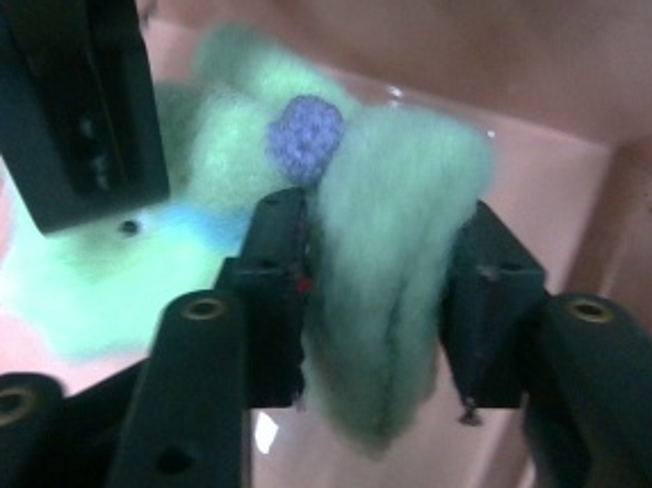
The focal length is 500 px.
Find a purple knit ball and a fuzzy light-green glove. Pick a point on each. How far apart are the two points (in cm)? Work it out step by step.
Purple knit ball: at (306, 135), depth ≈ 8.7 cm
Fuzzy light-green glove: at (386, 224), depth ≈ 8.3 cm
Offset across the image ≈ 2.1 cm
Depth offset = 8.7 − 8.3 = 0.4 cm
Total distance = √(offset across the image² + depth offset²) = √(2.1² + 0.4²) = 2.1 cm
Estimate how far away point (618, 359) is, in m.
0.060
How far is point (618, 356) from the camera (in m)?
0.060
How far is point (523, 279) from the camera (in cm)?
7.1
